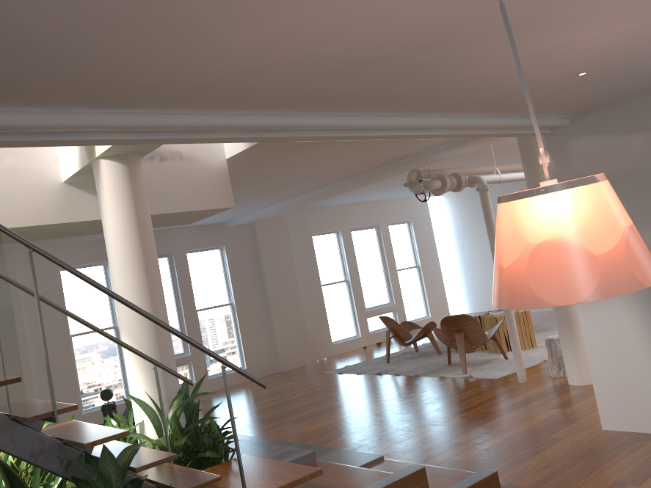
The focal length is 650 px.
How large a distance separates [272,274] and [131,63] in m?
9.42

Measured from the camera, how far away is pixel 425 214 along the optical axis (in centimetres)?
1445

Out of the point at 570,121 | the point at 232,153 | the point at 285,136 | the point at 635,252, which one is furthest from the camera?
the point at 232,153

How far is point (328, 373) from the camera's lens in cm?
1018

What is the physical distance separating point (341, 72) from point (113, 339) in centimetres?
199

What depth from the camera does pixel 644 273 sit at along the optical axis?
1.31 m

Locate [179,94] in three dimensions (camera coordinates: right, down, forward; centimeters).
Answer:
(-59, -60, 260)

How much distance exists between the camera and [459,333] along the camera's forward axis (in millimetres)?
8194

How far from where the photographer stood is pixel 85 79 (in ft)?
7.34

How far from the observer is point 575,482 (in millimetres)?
4037

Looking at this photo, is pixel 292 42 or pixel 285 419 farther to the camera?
pixel 285 419

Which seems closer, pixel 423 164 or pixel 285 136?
pixel 285 136

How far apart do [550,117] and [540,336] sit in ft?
19.4

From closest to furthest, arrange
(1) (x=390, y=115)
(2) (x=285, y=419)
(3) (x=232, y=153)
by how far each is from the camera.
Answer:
(1) (x=390, y=115), (3) (x=232, y=153), (2) (x=285, y=419)

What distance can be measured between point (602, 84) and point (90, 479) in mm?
3508

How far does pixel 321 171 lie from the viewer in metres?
7.53

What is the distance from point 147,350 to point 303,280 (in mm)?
7858

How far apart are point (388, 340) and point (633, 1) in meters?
7.92

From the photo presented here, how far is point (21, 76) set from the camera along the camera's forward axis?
210 centimetres

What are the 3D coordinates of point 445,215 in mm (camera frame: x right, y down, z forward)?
(2719, -649, 14769)

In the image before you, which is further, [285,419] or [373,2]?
[285,419]

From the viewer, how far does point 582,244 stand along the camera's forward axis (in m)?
1.30

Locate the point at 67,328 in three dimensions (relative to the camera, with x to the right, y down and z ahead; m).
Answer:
(-3.72, 1.21, 9.31)
